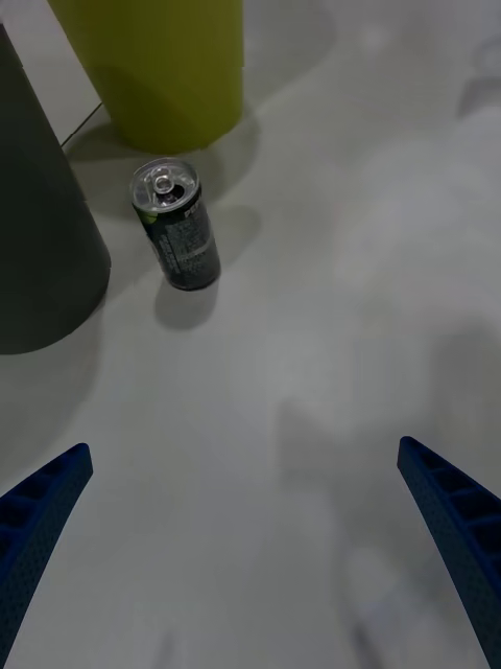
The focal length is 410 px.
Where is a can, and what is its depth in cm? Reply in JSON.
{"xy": [171, 205], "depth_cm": 28.5}
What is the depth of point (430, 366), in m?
0.319
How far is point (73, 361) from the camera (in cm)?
35.1
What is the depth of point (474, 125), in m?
0.431
